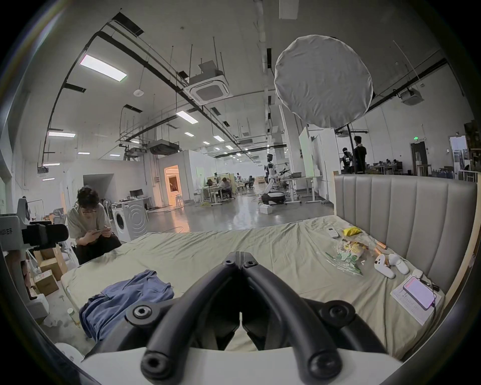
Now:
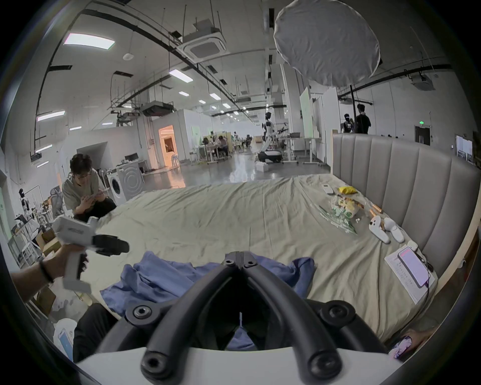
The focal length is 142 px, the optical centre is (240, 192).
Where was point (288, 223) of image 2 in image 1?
[296, 273]
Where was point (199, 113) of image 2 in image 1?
[203, 154]
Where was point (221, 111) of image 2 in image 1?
[224, 153]
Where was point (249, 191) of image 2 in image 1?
[256, 240]
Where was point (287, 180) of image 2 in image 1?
[293, 226]
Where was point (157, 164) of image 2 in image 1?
[161, 202]
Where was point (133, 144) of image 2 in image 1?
[138, 180]
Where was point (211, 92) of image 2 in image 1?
[215, 134]
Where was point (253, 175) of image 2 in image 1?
[256, 217]
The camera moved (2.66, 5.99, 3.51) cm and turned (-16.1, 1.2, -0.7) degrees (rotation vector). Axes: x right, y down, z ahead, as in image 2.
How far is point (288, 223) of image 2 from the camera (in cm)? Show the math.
Same point in image 1: (296, 273)
Lens distortion: too large to triangulate
Estimated depth ≈ 56.3 cm
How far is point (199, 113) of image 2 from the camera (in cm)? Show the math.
Same point in image 1: (203, 154)
Lens distortion: too large to triangulate
Estimated depth ≈ 724.9 cm
